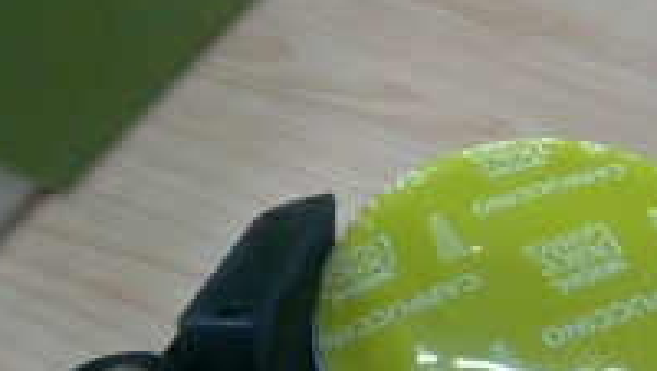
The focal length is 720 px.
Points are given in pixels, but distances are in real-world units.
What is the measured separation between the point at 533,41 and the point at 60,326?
191mm

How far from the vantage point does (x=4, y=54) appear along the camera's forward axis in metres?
0.192

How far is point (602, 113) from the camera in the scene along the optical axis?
24.7cm

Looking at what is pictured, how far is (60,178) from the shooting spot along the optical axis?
0.742ft

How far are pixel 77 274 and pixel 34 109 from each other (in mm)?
46

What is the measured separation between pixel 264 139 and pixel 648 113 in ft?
0.449

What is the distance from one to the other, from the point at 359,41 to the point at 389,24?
1.5cm

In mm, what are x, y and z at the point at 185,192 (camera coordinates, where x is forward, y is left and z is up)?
(231, 43, -2)

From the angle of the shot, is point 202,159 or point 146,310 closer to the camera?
point 146,310

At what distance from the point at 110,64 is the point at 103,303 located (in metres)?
0.071

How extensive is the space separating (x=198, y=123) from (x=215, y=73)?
24 mm

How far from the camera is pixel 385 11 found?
0.285m

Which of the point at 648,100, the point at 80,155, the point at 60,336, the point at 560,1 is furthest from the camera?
the point at 560,1

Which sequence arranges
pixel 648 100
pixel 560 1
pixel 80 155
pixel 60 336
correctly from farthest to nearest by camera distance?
1. pixel 560 1
2. pixel 648 100
3. pixel 80 155
4. pixel 60 336

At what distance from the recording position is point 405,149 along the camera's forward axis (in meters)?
0.239

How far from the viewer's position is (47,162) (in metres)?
0.218

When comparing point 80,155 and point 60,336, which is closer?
point 60,336

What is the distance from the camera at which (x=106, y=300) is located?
0.208m

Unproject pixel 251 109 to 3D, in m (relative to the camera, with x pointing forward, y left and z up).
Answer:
(0.253, 0.025, 0.026)

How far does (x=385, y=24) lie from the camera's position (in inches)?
11.01

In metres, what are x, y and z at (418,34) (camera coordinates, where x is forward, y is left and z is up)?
(0.275, -0.036, 0.058)

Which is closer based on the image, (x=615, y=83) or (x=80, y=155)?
(x=80, y=155)

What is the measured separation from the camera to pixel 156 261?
0.216m
